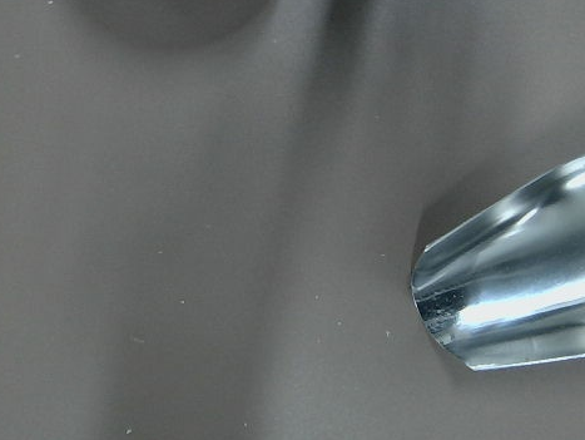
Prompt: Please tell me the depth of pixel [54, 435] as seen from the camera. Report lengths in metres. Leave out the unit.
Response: 0.327

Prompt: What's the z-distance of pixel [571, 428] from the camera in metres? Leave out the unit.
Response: 0.323

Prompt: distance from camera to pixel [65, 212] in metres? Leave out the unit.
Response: 0.328

